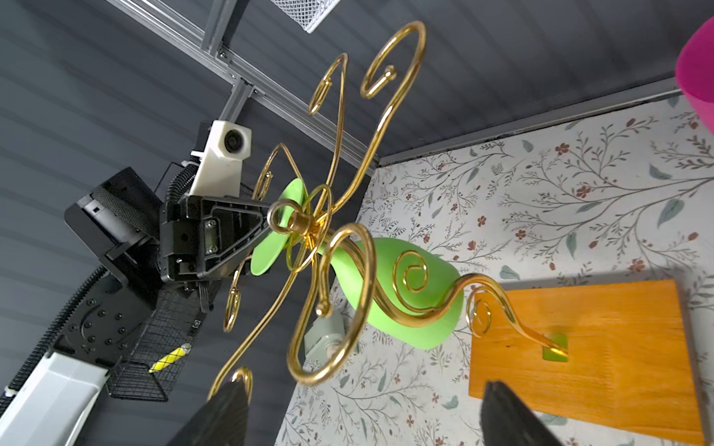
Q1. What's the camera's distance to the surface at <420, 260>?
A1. 11 in

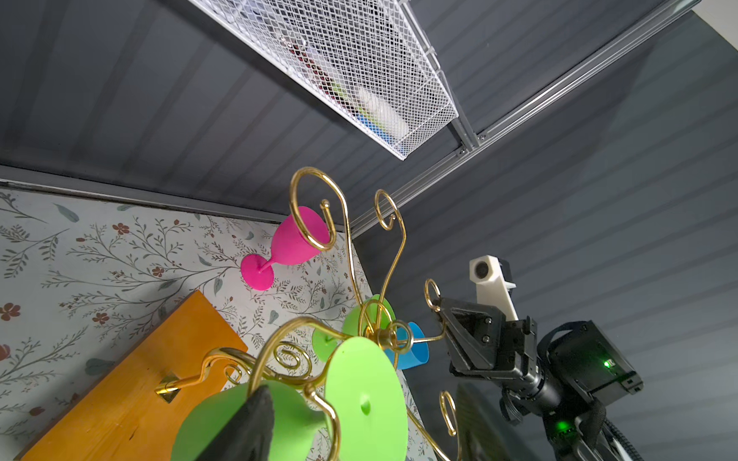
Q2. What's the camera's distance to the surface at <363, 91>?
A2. 15 in

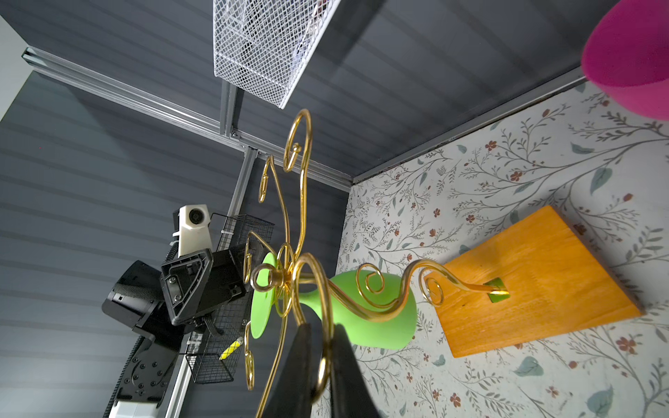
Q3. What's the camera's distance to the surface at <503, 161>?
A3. 15 in

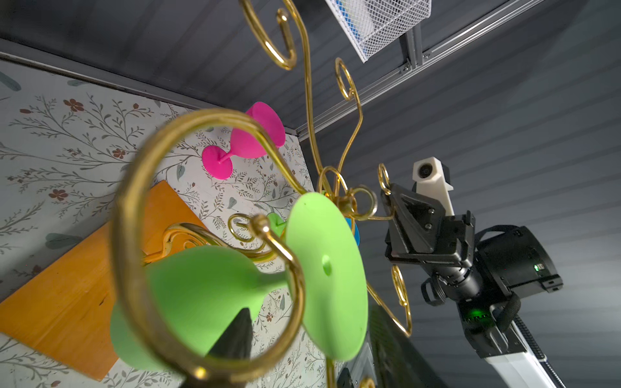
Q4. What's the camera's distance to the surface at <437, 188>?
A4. 12 in

